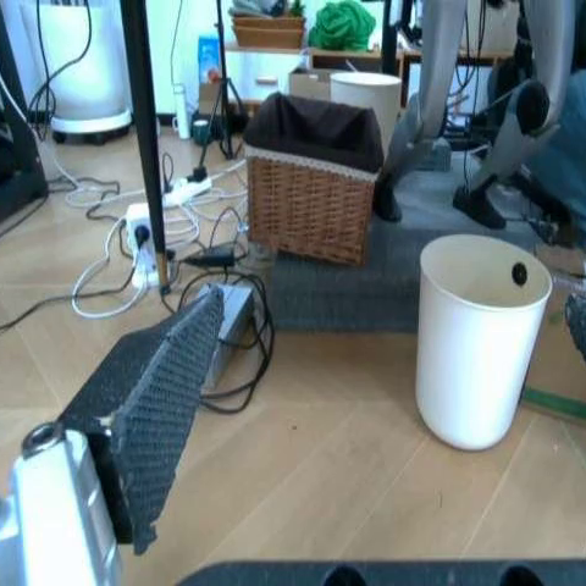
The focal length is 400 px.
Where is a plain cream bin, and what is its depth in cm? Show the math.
Location: (477, 336)
Opposite edges: (418, 340), (534, 345)
Size in the image = √((534 − 418)² + (345 − 340)²) = 116 px
True size ≈ 19.5 cm
Distance = focal length × true size / size in the image = 400 × 19.5 / 116 = 67.2 cm
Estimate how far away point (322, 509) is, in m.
0.660
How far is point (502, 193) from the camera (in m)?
1.496
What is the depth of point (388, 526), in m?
0.644
